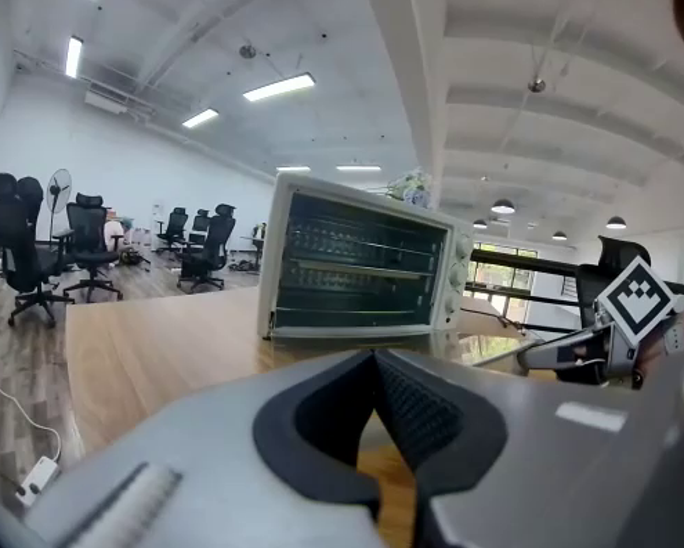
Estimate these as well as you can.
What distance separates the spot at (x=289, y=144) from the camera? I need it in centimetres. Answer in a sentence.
The estimated depth of the spot at (x=289, y=144) from the camera is 517.3 centimetres.
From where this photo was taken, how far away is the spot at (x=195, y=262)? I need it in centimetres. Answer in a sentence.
Seen from the camera, the spot at (x=195, y=262) lies at a depth of 257.4 centimetres.
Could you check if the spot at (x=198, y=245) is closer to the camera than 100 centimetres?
no
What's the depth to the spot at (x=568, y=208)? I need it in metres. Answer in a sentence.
In this image, the depth of the spot at (x=568, y=208) is roughly 3.898 metres.
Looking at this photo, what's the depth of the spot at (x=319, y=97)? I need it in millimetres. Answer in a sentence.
Seen from the camera, the spot at (x=319, y=97) lies at a depth of 3226 millimetres.
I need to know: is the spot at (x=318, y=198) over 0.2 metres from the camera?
yes
